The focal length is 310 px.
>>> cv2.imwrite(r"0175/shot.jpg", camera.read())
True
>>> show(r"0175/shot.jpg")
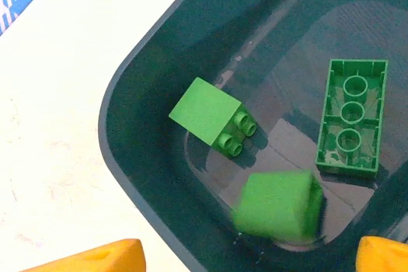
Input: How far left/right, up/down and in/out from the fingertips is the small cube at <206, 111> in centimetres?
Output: left: 3 / up: 1 / forward: 10
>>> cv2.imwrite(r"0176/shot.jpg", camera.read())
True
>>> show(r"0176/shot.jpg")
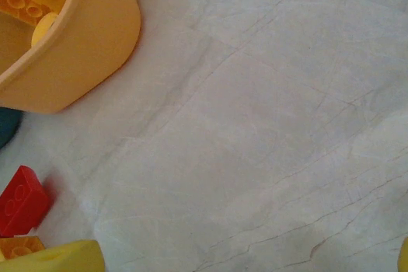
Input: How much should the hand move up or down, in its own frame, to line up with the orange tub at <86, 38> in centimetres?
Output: up: 4
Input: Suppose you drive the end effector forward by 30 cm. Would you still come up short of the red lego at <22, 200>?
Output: No.
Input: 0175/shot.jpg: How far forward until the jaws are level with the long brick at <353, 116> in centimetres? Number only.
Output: 9
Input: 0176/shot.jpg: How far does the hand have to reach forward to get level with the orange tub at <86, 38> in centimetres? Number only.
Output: 15
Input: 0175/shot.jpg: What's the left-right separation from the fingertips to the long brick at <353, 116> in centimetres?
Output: right: 6
